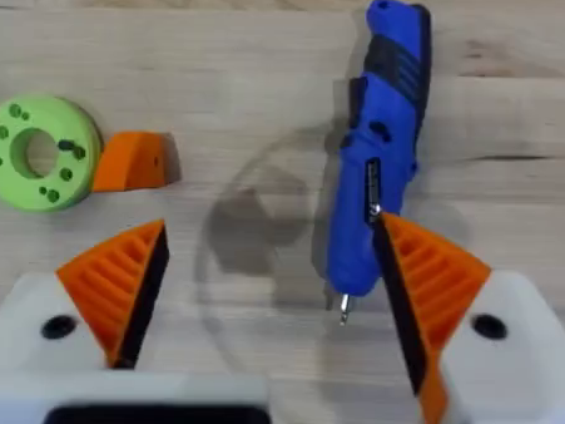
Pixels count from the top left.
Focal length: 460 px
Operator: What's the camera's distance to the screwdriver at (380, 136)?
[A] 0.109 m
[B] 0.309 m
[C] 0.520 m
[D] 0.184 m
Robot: [B]
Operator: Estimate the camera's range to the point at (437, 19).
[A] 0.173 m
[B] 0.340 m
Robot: [B]
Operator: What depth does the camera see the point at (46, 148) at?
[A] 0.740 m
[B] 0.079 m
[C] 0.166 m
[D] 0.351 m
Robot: [D]
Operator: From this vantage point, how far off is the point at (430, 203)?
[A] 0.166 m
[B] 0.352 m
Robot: [B]
